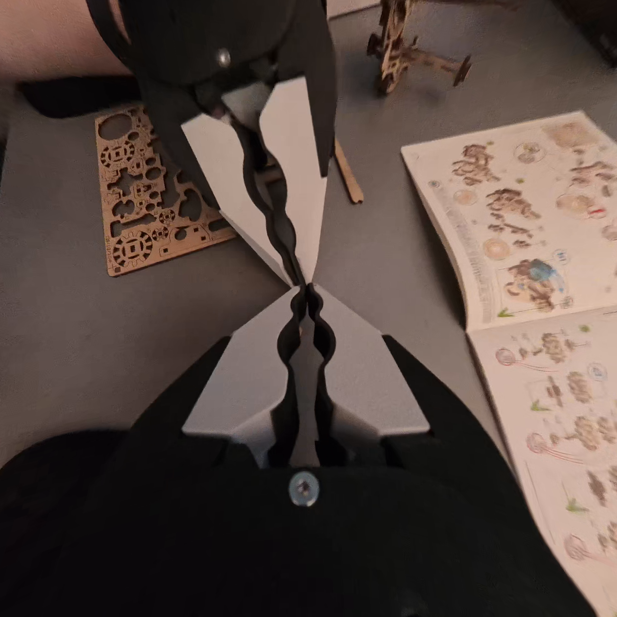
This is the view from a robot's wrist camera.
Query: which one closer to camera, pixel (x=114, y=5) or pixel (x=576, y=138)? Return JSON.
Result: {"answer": "pixel (x=114, y=5)"}
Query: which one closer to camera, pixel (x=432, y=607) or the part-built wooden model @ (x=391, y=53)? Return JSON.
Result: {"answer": "pixel (x=432, y=607)"}
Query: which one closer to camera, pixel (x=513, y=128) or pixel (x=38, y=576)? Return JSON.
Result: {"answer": "pixel (x=38, y=576)"}
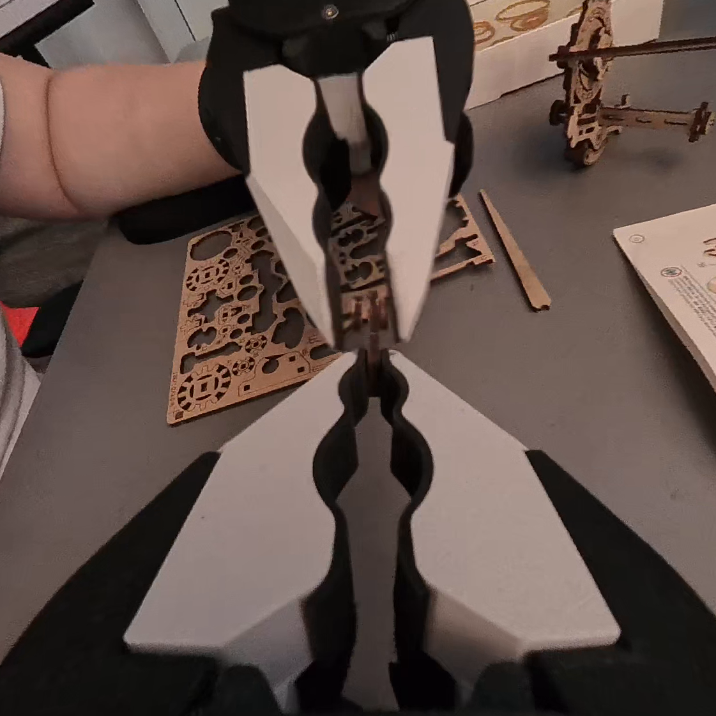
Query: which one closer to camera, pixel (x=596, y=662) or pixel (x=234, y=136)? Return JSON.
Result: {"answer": "pixel (x=596, y=662)"}
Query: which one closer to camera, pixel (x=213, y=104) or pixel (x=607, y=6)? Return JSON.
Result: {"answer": "pixel (x=213, y=104)"}
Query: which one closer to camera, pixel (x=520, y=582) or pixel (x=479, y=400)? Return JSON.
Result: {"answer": "pixel (x=520, y=582)"}
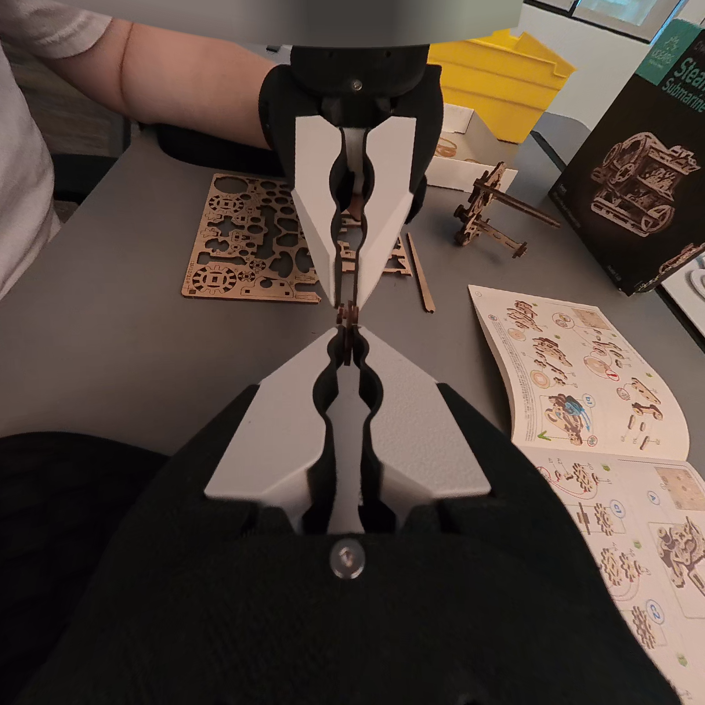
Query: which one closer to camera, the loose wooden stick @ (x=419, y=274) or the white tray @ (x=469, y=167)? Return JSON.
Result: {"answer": "loose wooden stick"}
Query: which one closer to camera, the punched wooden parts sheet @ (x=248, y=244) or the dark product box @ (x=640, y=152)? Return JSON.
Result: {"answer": "punched wooden parts sheet"}
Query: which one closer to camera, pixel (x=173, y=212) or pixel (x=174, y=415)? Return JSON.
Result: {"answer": "pixel (x=174, y=415)"}
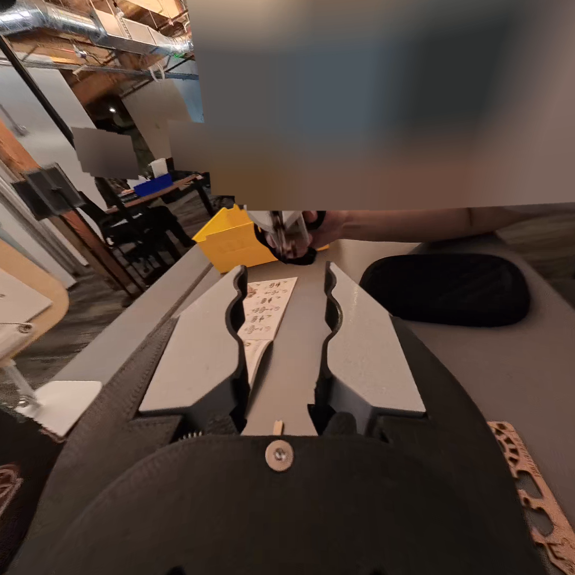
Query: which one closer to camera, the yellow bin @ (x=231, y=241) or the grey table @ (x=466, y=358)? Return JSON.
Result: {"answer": "grey table"}
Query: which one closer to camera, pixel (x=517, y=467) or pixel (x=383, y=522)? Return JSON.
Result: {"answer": "pixel (x=383, y=522)"}
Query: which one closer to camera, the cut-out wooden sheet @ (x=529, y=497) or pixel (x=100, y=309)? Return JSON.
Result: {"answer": "cut-out wooden sheet @ (x=529, y=497)"}
